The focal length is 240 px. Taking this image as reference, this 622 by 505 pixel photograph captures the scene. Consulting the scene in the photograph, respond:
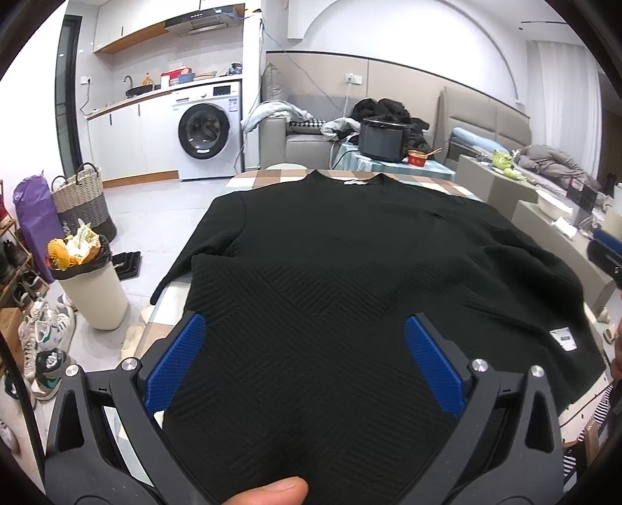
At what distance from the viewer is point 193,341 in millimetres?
103

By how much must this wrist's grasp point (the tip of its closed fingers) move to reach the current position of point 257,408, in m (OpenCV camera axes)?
(-0.040, 0.109, 0.044)

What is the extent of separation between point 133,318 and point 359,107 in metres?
2.887

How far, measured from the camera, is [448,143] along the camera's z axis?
2796 mm

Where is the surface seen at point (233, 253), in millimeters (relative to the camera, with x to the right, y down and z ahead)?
(-108, 12, 361)

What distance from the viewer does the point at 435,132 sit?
2.877 metres

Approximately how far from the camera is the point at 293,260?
34.1 centimetres

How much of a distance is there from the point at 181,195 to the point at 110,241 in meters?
0.819

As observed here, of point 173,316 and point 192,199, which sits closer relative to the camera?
point 173,316

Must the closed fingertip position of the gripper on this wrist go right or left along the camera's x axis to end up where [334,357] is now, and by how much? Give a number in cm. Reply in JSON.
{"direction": "right", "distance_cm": 3.1}

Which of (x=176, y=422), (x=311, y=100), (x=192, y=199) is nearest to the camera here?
(x=176, y=422)

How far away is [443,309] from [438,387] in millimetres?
243

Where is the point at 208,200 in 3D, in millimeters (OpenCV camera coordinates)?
(-783, -370, 1857)

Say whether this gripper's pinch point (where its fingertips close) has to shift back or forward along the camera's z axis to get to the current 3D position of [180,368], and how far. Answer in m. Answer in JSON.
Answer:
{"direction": "back", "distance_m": 0.046}

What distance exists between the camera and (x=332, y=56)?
2.326 meters

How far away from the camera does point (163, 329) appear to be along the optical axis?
241 millimetres

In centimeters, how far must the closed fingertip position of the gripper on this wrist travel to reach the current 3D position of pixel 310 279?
17.7

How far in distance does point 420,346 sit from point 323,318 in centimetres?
17.7

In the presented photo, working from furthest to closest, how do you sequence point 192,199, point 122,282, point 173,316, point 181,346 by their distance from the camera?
1. point 192,199
2. point 122,282
3. point 173,316
4. point 181,346

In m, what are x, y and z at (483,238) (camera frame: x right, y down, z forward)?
(0.394, -0.016, 0.421)

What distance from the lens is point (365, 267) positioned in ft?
1.095

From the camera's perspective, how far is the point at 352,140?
1.743 m

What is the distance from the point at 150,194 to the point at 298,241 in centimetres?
228.0

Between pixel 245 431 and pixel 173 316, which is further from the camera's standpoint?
pixel 173 316

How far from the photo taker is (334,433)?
15.7 centimetres

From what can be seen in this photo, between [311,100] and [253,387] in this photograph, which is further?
[311,100]

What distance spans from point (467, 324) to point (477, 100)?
159.25 inches
